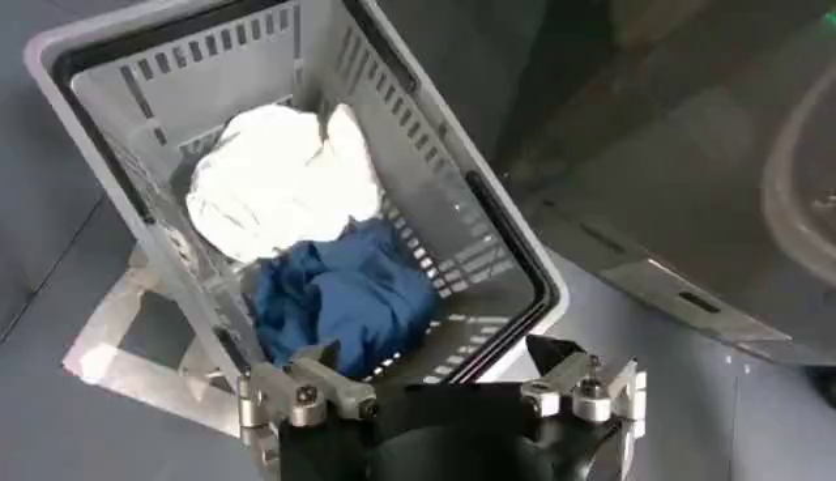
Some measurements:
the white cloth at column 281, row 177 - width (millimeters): 213
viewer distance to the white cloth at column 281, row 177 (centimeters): 51.8
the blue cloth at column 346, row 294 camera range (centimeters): 46.2
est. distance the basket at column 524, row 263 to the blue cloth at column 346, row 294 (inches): 7.4
